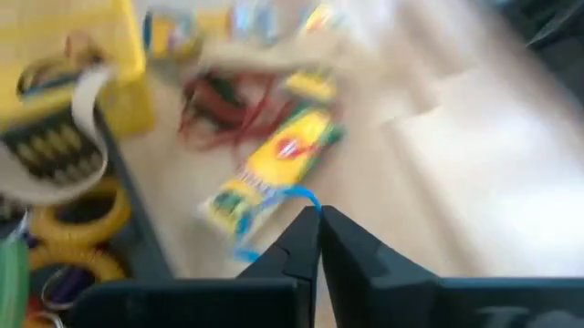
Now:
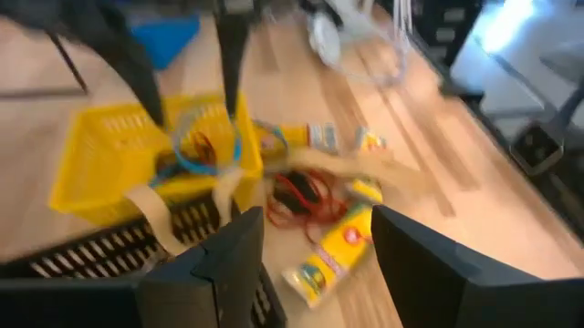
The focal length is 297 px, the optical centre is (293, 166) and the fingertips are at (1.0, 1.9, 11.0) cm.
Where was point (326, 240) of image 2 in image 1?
[253, 159]
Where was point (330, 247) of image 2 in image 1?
[257, 166]
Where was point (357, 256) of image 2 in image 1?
[295, 173]
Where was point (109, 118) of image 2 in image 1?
out of view
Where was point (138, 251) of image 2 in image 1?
out of view
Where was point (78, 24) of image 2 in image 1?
out of view
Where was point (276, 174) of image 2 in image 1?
[189, 79]
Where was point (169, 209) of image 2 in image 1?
[7, 137]
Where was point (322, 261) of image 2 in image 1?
[245, 186]
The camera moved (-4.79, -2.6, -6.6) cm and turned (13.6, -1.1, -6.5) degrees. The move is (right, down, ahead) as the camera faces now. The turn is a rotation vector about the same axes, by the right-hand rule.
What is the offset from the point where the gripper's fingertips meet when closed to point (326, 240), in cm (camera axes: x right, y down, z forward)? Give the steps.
Match in image 1: (253, 159)
Lens distortion: small
Without the rotation = (253, 159) rotated by (-13.6, 1.1, 6.5) degrees = (255, 226)
Shift in x = 255 - 326 = -71 px
Pixels from centre = 255 - 293 = -38 px
Depth = (focal length × move right - pixels from centre × move ahead) / shift = (297 × (-4.79) - (-38) × (-6.6)) / (-71) = (-1422.63 - 250.8) / (-71) = -1673.43 / (-71) = 23.6 cm
Right of the camera = (x - centre x) × depth / focal length = (326 - 293) × 23.6 / 297 = 2.6 cm
Down from the camera = (y - centre y) × depth / focal length = (240 - 166) × 23.6 / 297 = 5.9 cm
Offset = (right, down, depth) - fingertips = (2.6, 5.9, 23.6) - (1.0, 1.9, 11.0) = (1.6, 4.0, 12.6) cm
Between the fingers? no
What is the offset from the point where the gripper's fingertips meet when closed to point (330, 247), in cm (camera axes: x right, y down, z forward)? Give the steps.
Match in image 1: (257, 166)
Lens distortion: small
Without the rotation = (257, 166) rotated by (-13.6, 1.1, 6.5) degrees = (258, 234)
Shift in x = 258 - 330 = -72 px
Pixels from centre = 258 - 293 = -35 px
Depth = (focal length × move right - pixels from centre × move ahead) / shift = (297 × (-4.79) - (-35) × (-6.6)) / (-72) = (-1422.63 - 231) / (-72) = -1653.63 / (-72) = 23.0 cm
Right of the camera = (x - centre x) × depth / focal length = (330 - 293) × 23.0 / 297 = 2.9 cm
Down from the camera = (y - centre y) × depth / focal length = (247 - 166) × 23.0 / 297 = 6.3 cm
Offset = (right, down, depth) - fingertips = (2.9, 6.3, 23.0) - (1.0, 1.9, 11.0) = (1.9, 4.4, 12.0) cm
Between the fingers? no
